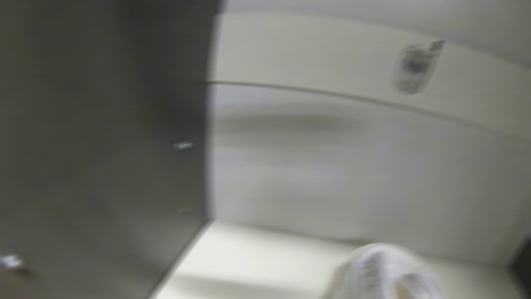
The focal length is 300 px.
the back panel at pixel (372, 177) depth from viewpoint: 247 mm
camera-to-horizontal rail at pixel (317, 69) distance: 232 mm
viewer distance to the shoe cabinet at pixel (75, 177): 119 mm
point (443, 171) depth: 227 mm
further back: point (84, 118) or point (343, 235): Point (343, 235)
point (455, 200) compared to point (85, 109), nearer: Point (85, 109)
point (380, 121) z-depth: 231 mm
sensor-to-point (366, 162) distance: 244 mm
